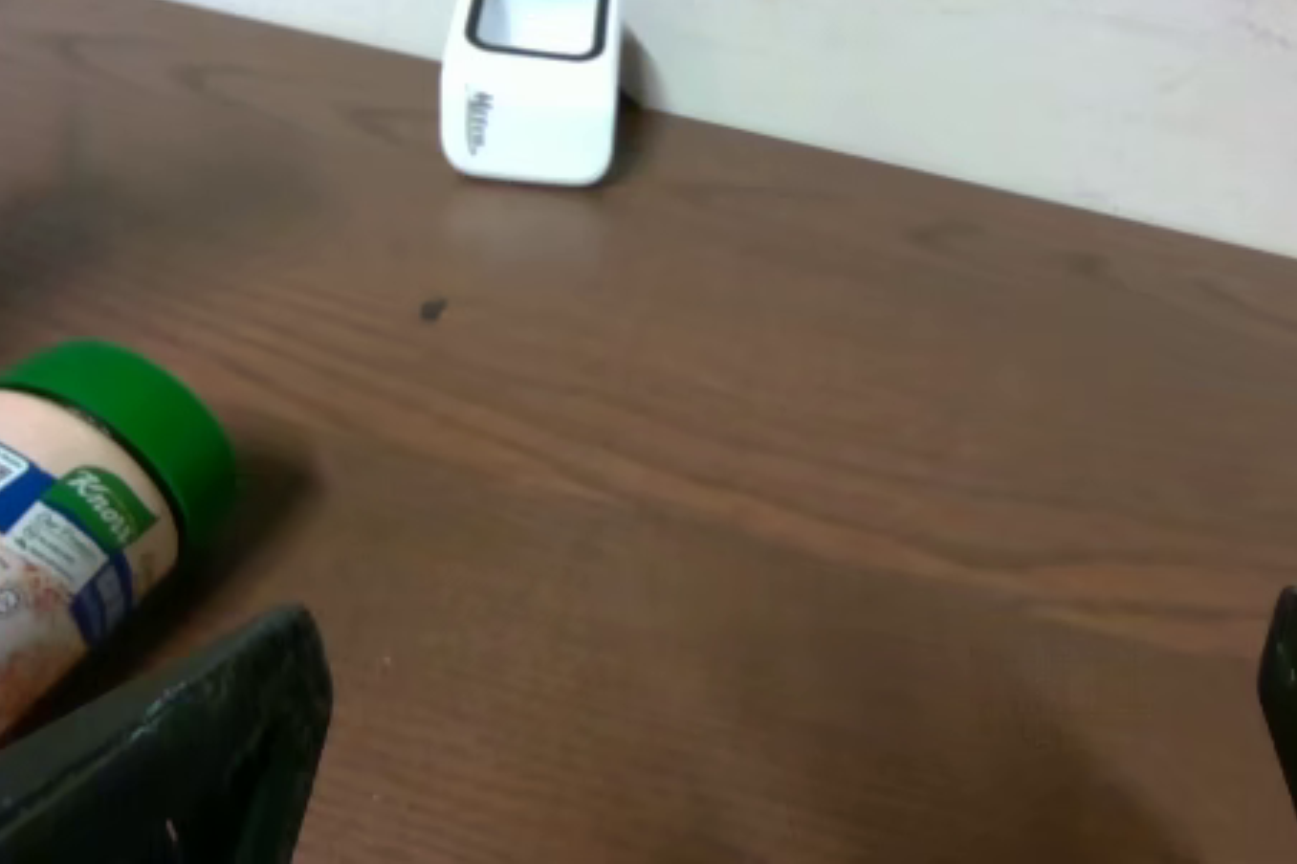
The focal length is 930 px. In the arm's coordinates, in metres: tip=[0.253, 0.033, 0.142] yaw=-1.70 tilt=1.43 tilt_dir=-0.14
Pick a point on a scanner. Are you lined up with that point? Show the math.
Scanner: pixel (535, 70)
Going straight down, the gripper lands: below the image
Error right in the image ≈ -0.118 m
Error up in the image ≈ 0.405 m
Image right, in the arm's axes = (cos(yaw), sin(yaw)) = (cos(-1.70), sin(-1.70)) = (-0.129, -0.992)
Image up, in the arm's axes = (-sin(yaw), cos(yaw)) = (0.992, -0.129)
Move = error right * image right + error up * image up = -0.118 * (-0.129, -0.992) + 0.405 * (0.992, -0.129) = (0.417, 0.065) m
New position = tip + move = (0.253, 0.033) + (0.417, 0.065) = (0.670, 0.098) m
Distance to move = sqrt(0.417^2 + 0.065^2) = 0.422 m
Lined up (within 0.02 m)? 0.422 >= 0.02, so no
